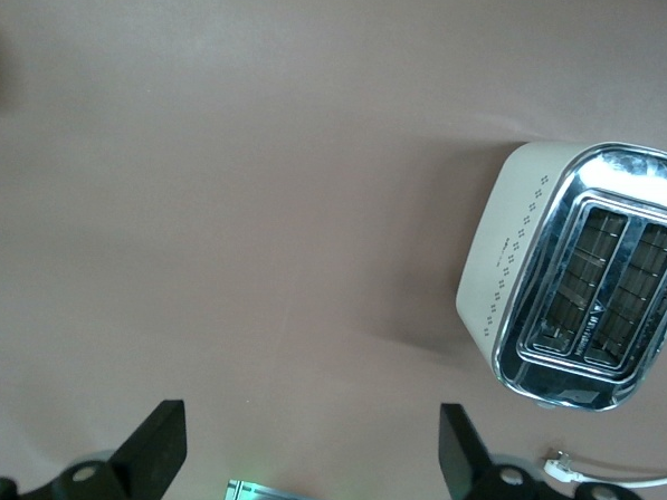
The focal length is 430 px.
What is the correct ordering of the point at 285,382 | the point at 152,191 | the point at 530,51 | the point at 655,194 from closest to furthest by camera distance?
the point at 655,194 → the point at 530,51 → the point at 152,191 → the point at 285,382

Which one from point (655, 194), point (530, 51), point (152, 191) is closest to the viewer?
point (655, 194)

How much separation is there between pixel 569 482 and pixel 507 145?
1.658ft

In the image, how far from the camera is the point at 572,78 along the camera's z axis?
0.501m

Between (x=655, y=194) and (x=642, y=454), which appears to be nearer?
(x=655, y=194)

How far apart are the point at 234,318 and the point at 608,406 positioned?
1.471 ft

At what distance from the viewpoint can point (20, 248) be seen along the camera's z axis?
0.581m

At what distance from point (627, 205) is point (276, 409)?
50.4 cm

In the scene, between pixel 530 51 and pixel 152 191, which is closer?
pixel 530 51

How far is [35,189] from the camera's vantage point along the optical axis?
1.838ft

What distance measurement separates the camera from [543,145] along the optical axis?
45.2cm

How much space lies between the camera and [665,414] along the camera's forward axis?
0.605 metres

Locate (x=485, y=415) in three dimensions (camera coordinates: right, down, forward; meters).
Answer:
(0.221, 0.241, 0.616)

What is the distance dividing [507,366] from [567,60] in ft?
1.186

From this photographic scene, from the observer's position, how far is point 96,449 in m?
0.656

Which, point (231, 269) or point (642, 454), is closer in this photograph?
point (231, 269)

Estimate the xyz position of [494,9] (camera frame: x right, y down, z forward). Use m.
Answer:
(0.184, -0.275, 0.488)

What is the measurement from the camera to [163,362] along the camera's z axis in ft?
2.015

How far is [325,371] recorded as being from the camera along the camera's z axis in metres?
0.607

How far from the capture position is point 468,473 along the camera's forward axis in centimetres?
11.3

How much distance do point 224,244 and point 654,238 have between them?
0.473 m

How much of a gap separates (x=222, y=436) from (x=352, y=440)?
19.3 centimetres

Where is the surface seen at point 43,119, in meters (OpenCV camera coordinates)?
(-0.357, -0.160, 0.538)
